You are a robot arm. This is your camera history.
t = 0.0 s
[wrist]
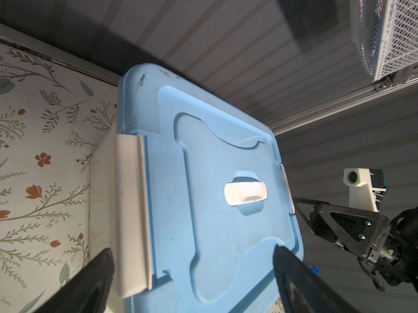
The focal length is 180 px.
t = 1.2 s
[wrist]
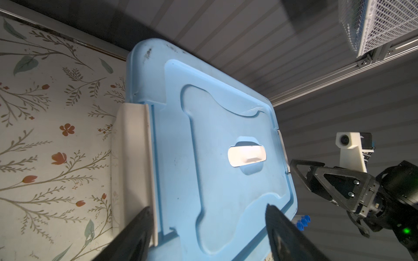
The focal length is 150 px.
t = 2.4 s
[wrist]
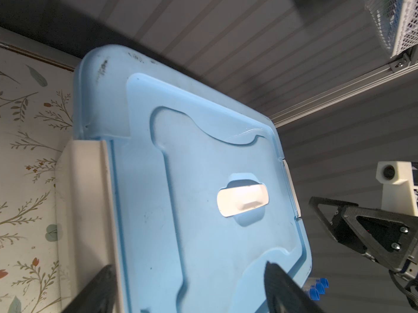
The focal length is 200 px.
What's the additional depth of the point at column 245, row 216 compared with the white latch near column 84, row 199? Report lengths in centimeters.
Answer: 11.4 cm
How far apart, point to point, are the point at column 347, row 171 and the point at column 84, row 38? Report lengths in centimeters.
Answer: 74.9 cm
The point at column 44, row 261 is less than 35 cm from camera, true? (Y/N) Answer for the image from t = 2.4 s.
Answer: Y
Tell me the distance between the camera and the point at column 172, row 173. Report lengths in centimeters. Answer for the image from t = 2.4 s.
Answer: 14.8 cm
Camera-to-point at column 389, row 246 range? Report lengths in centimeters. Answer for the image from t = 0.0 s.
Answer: 31.8 cm
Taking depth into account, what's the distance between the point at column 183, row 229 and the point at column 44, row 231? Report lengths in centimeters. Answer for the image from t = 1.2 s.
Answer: 19.3 cm
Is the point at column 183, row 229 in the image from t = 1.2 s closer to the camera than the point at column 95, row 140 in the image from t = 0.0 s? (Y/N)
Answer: Y
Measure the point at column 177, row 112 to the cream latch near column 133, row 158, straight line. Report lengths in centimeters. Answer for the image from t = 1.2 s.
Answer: 5.5 cm
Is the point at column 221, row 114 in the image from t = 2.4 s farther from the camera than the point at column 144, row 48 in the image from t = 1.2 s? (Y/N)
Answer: Y
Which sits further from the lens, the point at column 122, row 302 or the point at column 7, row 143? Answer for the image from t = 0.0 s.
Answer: The point at column 7, row 143
